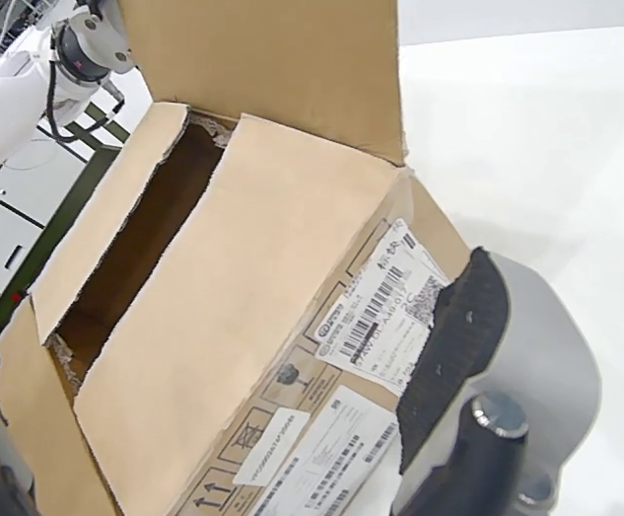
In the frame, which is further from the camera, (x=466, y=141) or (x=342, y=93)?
(x=466, y=141)

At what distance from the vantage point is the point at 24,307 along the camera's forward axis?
415 millimetres

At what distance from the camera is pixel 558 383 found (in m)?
0.084

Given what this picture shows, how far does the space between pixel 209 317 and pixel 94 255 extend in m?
0.171

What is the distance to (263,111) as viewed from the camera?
308 mm

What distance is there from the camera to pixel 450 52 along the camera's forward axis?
479 millimetres

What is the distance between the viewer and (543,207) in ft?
1.181

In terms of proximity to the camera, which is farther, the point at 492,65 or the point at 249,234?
the point at 492,65

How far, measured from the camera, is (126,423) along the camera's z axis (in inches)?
10.29

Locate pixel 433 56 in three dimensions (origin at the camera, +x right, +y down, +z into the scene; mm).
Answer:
(119, -202, 489)

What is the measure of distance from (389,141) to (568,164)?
0.192m

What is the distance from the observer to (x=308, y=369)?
252 millimetres

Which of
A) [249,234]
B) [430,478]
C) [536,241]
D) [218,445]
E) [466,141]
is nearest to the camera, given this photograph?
[430,478]

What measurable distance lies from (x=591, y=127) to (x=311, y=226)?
245 millimetres

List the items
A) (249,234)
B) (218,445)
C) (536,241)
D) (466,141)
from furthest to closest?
(466,141)
(536,241)
(249,234)
(218,445)

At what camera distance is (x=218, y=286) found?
10.55 inches

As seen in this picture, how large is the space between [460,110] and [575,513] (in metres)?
0.317

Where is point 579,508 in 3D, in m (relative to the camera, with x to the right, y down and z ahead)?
(0.145, 0.137, 0.273)

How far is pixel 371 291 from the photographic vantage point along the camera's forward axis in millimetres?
266

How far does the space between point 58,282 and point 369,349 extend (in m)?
0.286

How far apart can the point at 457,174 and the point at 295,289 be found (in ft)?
0.756

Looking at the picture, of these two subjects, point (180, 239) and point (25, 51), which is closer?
point (180, 239)

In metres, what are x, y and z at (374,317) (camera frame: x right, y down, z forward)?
(0.033, 0.033, 0.275)
